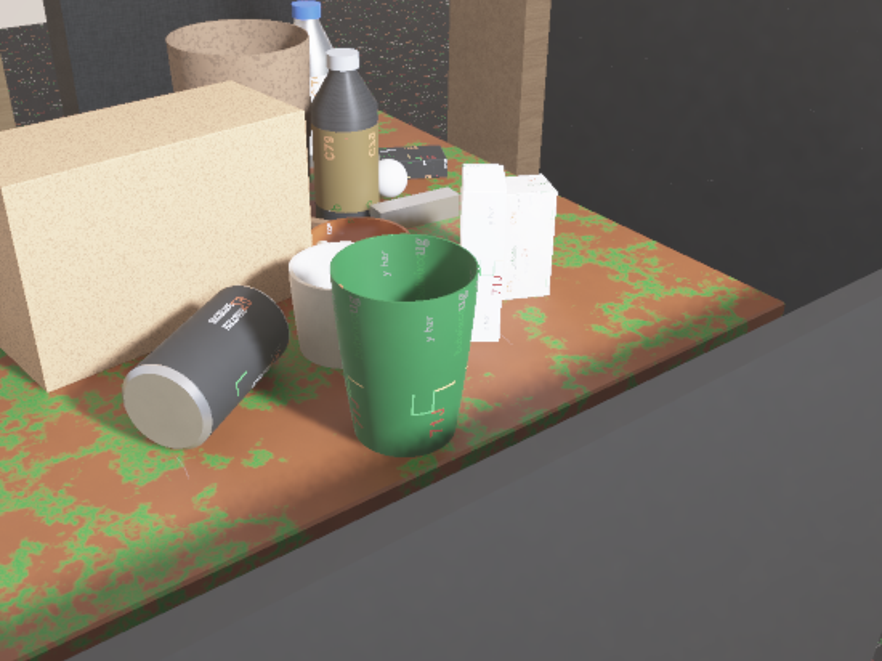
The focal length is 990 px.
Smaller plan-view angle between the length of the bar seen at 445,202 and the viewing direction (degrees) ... 57°
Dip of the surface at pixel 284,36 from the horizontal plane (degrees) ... 89°
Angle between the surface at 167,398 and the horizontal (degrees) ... 90°
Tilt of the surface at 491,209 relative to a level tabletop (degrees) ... 90°
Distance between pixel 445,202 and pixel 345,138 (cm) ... 12 centimeters
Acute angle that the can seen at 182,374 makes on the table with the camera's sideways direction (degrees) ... 72°
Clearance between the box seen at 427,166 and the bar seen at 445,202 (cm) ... 8 centimeters
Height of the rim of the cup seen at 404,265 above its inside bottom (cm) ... 12 centimeters
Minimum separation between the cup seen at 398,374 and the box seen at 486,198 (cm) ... 7 centimeters
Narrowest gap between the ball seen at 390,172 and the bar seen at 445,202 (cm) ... 4 centimeters
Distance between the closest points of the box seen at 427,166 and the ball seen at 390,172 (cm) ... 2 centimeters
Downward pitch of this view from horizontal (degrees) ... 31°
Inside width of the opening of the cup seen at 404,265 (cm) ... 9 centimeters
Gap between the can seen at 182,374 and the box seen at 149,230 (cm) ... 3 centimeters
